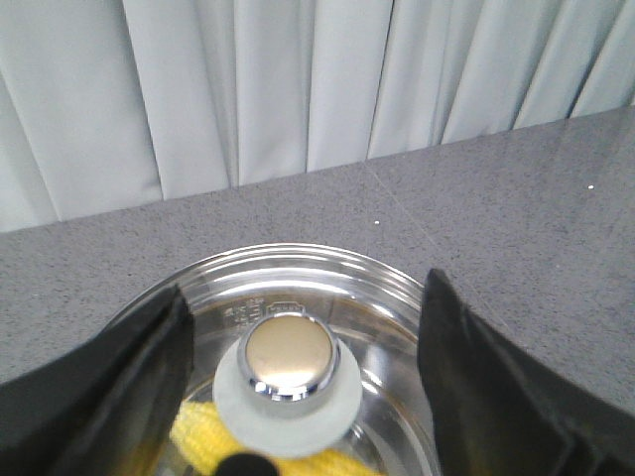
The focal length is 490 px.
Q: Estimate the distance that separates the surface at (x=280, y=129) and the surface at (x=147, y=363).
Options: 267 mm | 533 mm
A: 533 mm
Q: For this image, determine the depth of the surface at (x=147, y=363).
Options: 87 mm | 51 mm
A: 87 mm
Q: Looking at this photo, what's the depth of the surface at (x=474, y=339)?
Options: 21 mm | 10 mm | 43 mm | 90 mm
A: 90 mm
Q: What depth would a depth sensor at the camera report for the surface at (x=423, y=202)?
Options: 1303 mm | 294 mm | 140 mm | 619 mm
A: 619 mm
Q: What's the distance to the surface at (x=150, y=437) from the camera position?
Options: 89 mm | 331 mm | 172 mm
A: 89 mm
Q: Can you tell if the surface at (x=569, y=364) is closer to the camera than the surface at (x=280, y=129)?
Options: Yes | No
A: Yes
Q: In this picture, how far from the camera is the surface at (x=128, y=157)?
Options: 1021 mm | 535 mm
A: 535 mm
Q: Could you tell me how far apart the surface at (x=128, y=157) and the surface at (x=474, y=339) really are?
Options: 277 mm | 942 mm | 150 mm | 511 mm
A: 511 mm
